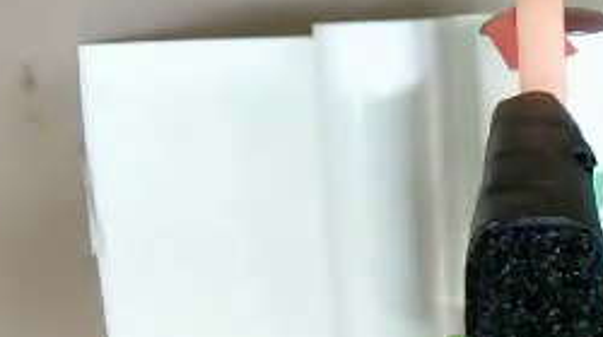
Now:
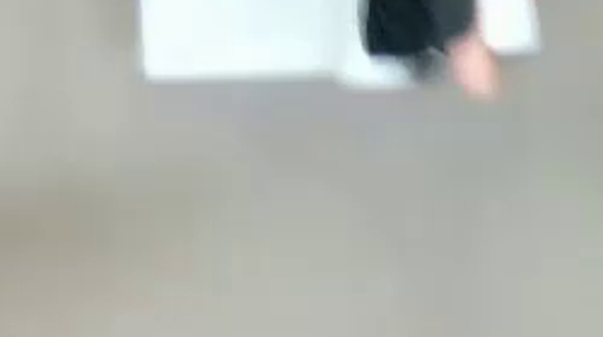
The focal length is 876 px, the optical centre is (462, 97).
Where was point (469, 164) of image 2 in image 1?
out of view
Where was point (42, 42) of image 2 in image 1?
out of view
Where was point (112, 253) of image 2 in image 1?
out of view
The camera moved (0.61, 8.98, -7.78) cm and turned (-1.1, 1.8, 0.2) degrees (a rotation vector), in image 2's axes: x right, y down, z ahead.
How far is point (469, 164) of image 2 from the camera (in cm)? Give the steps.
Same point in image 1: out of view, so can't triangulate
Estimated depth ≈ 42.5 cm
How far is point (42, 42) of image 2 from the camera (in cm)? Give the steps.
Same point in image 1: out of view, so can't triangulate
Estimated depth ≈ 31.1 cm
